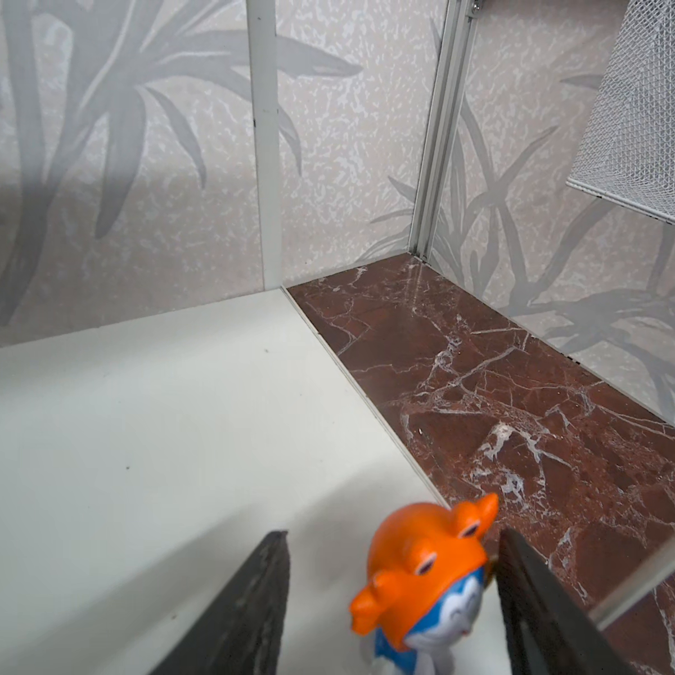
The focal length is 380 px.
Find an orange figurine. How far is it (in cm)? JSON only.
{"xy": [419, 598], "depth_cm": 7.6}
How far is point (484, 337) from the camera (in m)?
0.504
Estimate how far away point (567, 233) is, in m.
0.528
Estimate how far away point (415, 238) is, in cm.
70.4
